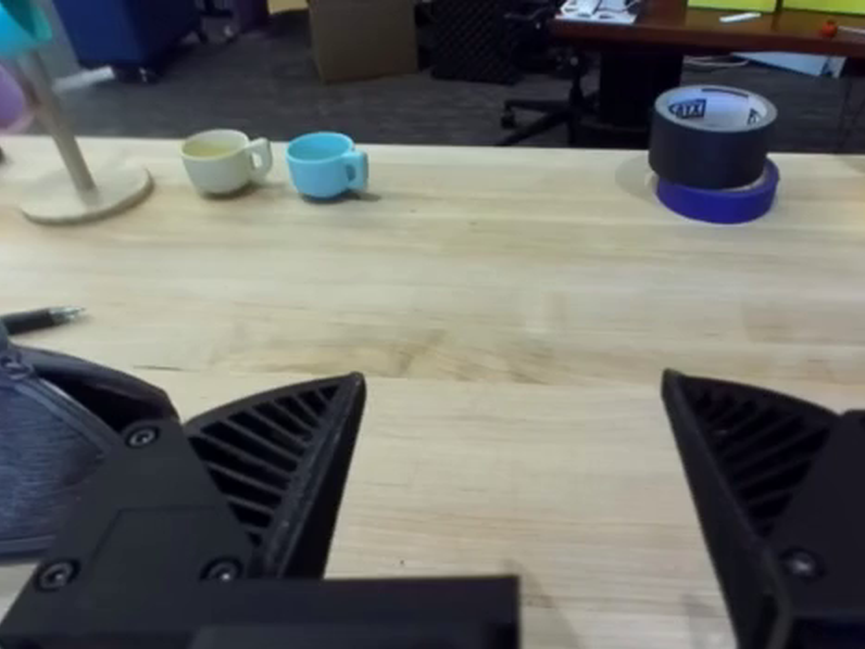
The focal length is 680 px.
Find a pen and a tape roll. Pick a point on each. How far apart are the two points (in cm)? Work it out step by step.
Pen: pixel (45, 318), depth ≈ 44.2 cm
Tape roll: pixel (701, 147), depth ≈ 50.9 cm
Gap across the image ≈ 46.6 cm
Depth gap = 50.9 - 44.2 = 6.7 cm
Straight-line distance = √(gap across the image² + depth gap²) = √(46.6² + 6.7²) = 47.1 cm
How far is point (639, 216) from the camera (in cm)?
54.5
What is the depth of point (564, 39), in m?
1.288
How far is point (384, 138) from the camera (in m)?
2.676
